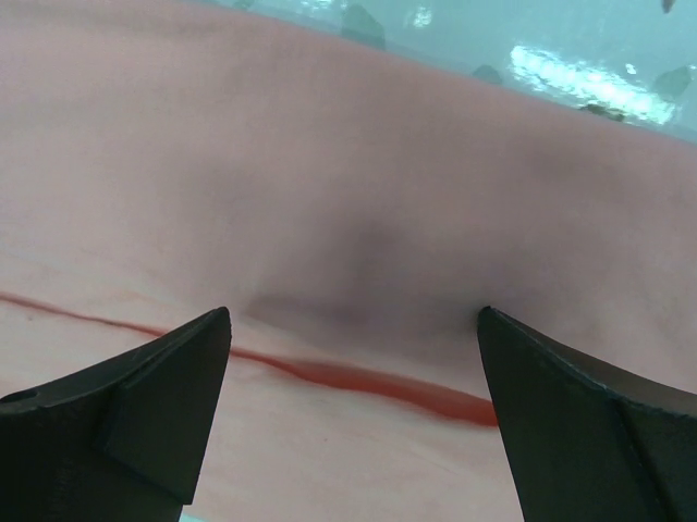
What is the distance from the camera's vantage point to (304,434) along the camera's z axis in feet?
0.633

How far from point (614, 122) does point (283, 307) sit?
0.123 m

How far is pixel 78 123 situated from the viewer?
0.477ft

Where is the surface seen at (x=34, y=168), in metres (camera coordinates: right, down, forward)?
(-0.119, -0.037, 0.156)

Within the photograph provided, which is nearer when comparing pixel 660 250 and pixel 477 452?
pixel 660 250

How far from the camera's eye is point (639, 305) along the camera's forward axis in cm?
13.8

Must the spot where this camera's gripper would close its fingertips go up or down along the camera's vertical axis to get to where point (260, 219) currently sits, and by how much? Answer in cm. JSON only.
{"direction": "up", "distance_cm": 3.5}

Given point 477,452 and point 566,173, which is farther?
point 477,452

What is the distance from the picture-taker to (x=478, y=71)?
0.118m

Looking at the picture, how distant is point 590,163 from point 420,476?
14.7cm

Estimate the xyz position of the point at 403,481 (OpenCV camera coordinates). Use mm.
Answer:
(21, 98, 195)

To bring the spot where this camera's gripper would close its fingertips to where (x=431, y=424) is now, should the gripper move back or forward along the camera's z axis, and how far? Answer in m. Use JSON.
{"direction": "forward", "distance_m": 0.027}

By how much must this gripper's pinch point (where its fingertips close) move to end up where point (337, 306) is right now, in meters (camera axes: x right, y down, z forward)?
(-0.006, -0.004, 0.010)

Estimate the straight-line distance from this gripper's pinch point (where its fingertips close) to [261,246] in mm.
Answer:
42

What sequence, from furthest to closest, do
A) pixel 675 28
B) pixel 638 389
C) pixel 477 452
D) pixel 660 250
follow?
1. pixel 477 452
2. pixel 660 250
3. pixel 675 28
4. pixel 638 389

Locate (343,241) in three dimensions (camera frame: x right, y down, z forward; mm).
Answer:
(-5, -9, 148)

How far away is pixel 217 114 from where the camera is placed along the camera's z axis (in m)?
0.136

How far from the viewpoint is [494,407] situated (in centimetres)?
13.2

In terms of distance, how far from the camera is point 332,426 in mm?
188

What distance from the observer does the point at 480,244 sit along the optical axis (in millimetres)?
139

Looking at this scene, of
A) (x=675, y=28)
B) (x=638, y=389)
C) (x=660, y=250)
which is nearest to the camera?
(x=638, y=389)

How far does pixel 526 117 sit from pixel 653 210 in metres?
0.047

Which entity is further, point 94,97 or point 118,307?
point 118,307

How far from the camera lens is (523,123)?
0.398 feet

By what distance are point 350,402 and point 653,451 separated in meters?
0.130

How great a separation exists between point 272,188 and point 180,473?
8.8 centimetres
